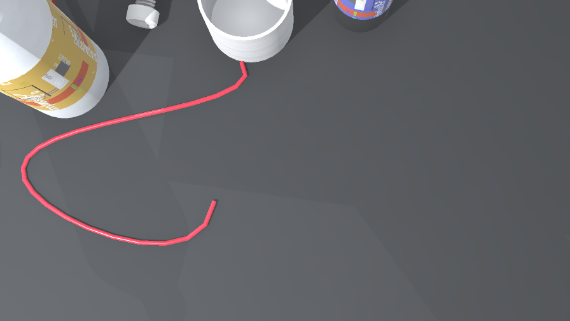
measured depth of point <396, 282> - 65.3 cm
point <70, 255> depth from viewpoint - 66.5 cm
point <37, 230> camera distance - 66.9 cm
lens-to-point <90, 85> distance - 64.1 cm
